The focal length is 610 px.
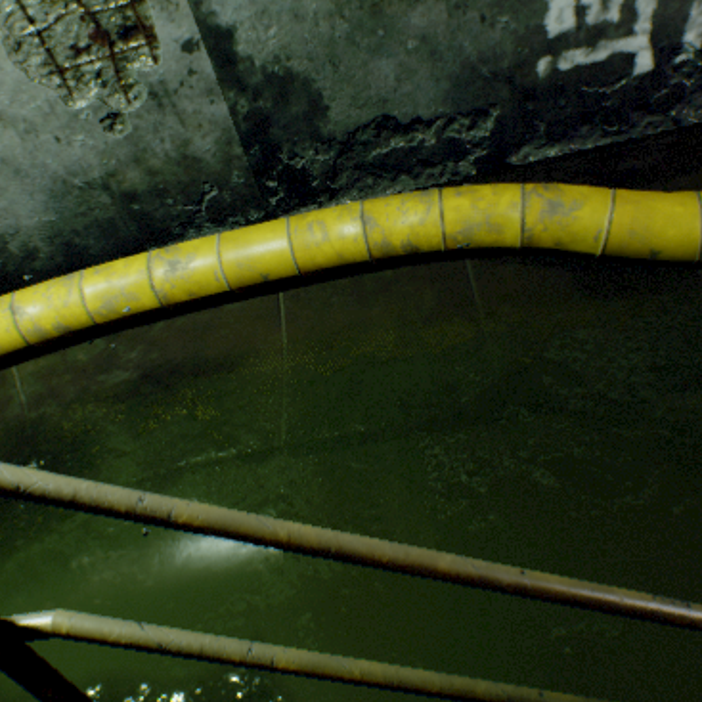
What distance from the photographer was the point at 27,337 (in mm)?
3990

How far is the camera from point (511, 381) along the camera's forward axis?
344 centimetres

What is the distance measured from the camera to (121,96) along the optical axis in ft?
11.5

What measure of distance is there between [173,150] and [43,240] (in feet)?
3.76

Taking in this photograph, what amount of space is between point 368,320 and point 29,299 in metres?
2.24

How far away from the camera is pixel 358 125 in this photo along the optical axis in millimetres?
3736

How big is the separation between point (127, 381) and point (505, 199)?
8.86 ft

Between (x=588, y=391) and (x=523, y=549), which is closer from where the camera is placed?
(x=523, y=549)

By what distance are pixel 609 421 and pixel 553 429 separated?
0.27 metres

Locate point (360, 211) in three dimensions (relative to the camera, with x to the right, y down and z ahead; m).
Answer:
(0.05, -0.89, 3.77)

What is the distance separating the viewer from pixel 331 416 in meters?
3.57

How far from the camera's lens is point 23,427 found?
13.2ft

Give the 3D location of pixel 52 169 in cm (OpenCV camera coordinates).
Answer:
(-194, -118, 375)

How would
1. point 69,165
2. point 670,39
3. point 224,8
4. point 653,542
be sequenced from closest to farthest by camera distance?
point 653,542 < point 224,8 < point 670,39 < point 69,165

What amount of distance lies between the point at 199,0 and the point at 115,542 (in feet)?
10.00

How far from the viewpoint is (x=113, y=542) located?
346 centimetres

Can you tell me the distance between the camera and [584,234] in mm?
3536

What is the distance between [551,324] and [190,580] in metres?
2.40

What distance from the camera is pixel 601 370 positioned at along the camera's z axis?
132 inches

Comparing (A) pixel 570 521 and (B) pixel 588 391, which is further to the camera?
(B) pixel 588 391

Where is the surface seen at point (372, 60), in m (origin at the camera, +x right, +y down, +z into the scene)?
(0.12, -1.74, 3.46)

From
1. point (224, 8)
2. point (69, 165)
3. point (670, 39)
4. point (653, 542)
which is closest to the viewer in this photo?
point (653, 542)
